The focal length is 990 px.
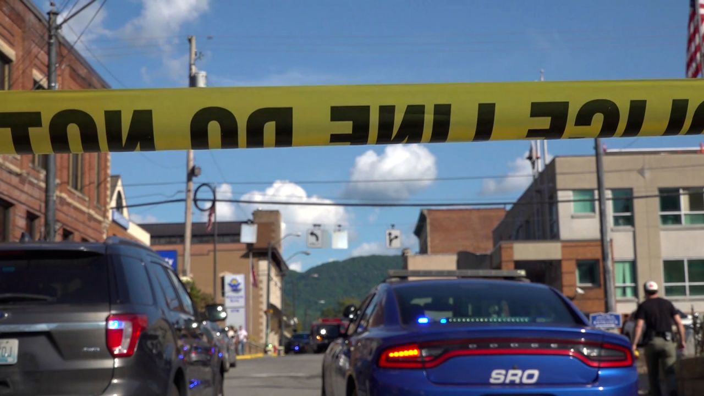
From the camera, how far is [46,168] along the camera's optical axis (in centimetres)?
2120

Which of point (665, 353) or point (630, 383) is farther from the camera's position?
point (665, 353)

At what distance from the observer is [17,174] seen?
26.6m

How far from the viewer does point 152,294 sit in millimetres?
7312

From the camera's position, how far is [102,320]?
21.1 ft

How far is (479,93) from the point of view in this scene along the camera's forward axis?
31.9 feet

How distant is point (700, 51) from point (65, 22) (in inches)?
526

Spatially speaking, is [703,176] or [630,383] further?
[703,176]

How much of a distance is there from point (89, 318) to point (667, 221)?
45.5 metres

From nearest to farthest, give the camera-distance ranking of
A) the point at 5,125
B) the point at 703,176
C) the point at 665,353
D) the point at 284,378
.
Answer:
the point at 5,125, the point at 665,353, the point at 284,378, the point at 703,176

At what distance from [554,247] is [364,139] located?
4099 cm

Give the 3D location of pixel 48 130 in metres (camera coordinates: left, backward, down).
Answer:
(2.95, -9.58, -0.65)

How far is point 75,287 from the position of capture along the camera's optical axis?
662cm

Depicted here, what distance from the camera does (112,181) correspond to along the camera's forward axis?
50.5 m

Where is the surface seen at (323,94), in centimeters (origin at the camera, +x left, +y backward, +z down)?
(28, -962, -101)

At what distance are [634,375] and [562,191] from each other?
43234 mm

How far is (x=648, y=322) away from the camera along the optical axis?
1249cm

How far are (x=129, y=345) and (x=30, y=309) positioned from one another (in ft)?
2.22

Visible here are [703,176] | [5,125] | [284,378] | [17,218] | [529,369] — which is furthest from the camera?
[703,176]

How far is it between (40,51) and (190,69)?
39.6 ft

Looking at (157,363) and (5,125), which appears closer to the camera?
(157,363)

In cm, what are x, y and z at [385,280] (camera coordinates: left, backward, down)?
(-30, -877, 73)

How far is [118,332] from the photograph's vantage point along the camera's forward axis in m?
6.45
